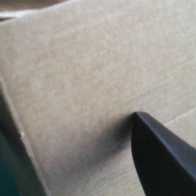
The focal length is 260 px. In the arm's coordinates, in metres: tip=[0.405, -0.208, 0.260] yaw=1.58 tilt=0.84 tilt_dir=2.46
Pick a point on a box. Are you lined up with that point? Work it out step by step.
Box: at (97, 55)
Going straight down, the gripper lands at: (67, 133)
Offset right in the picture: about -0.009 m, after correcting for the viewing angle (in raw pixels, the point is right of the landing spot)
Offset up in the picture: about 0.027 m
Picture right, in the arm's axes = (cos(yaw), sin(yaw)) = (cos(1.58), sin(1.58)) = (-0.009, 1.000)
Picture up, in the arm's axes = (-sin(yaw), cos(yaw)) = (-1.000, -0.009)
Move = offset right * picture right + offset up * picture up = -0.009 * (-0.009, 1.000) + 0.027 * (-1.000, -0.009) = (-0.027, -0.009) m
Goal = tip + move = (0.405, -0.208) + (-0.027, -0.009) = (0.378, -0.217) m
Distance to move = sqrt((-0.027)^2 + (-0.009)^2) = 0.028 m
Lined up (within 0.02 m)? 0.028 >= 0.02, so no
